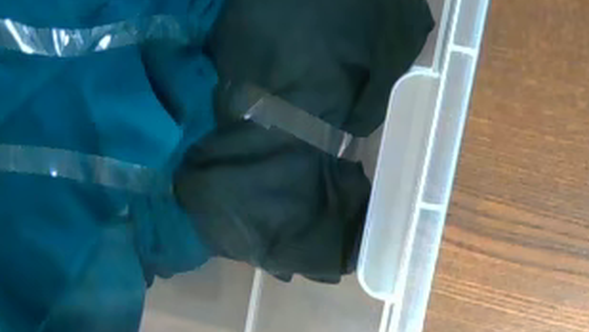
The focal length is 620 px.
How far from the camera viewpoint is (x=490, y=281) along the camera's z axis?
1.063 ft

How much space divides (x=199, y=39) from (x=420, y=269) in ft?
0.538

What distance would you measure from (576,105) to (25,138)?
267 mm

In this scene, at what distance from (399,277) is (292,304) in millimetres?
157

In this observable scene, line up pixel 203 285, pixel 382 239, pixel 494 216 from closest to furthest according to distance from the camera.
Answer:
1. pixel 382 239
2. pixel 494 216
3. pixel 203 285

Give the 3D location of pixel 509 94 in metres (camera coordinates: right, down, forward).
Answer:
(0.114, -0.038, 0.316)

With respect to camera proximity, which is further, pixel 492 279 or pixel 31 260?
pixel 492 279

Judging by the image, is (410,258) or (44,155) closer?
(410,258)

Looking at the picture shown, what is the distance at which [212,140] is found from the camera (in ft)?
0.997

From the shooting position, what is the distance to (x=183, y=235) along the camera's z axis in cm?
31.4

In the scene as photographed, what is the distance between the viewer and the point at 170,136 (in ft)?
0.928

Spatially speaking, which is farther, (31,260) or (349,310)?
(349,310)

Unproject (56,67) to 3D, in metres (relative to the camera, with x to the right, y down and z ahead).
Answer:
(-0.102, -0.043, 0.281)

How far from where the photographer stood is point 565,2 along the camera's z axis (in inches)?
12.07

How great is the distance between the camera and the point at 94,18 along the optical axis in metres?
0.269

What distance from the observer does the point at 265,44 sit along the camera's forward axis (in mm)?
296

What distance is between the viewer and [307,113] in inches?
11.52

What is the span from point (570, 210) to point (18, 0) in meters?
0.279

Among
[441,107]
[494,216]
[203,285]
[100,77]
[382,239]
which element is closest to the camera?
[441,107]

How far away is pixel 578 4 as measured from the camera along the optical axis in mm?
305

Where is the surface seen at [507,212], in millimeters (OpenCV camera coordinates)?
(114, 25, 320)

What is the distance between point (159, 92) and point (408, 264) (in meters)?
0.147

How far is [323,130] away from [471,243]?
0.105m
